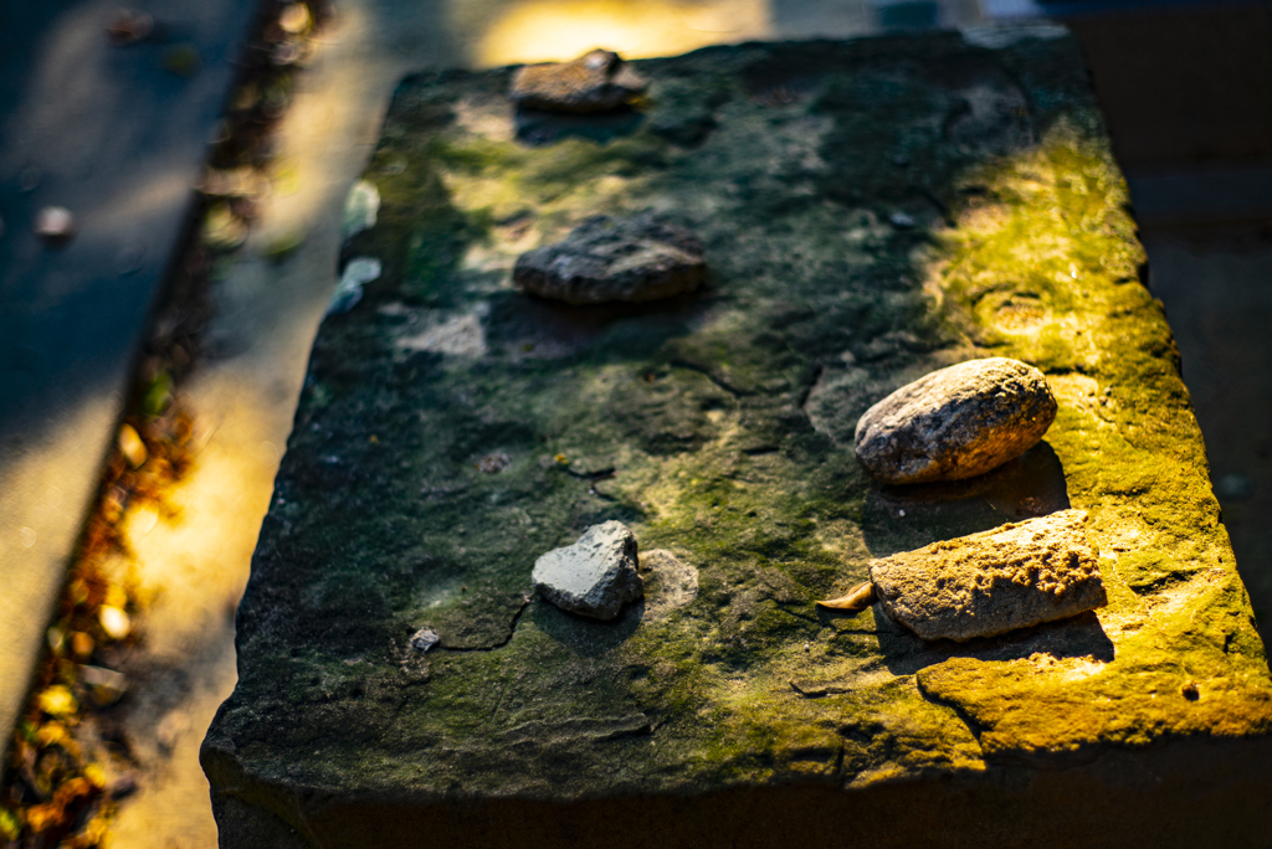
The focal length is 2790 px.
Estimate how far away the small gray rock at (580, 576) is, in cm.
92.3
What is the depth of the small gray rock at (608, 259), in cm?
101.5
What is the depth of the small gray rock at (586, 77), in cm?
112.8
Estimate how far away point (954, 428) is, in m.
0.924
